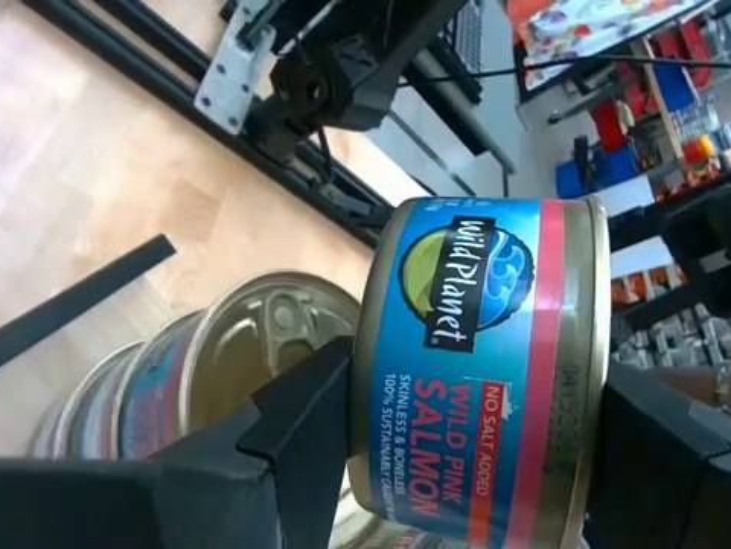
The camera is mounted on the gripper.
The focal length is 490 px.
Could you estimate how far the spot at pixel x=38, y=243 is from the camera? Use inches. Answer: 14.4 in or so.
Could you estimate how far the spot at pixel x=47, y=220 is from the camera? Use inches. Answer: 14.8 in or so.
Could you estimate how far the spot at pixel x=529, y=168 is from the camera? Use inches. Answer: 153.1 in or so.
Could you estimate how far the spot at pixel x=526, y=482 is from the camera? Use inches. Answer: 3.3 in or so.
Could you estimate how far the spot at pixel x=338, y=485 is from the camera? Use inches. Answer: 3.4 in or so.
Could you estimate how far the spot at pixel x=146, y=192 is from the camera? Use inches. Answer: 17.6 in or so.
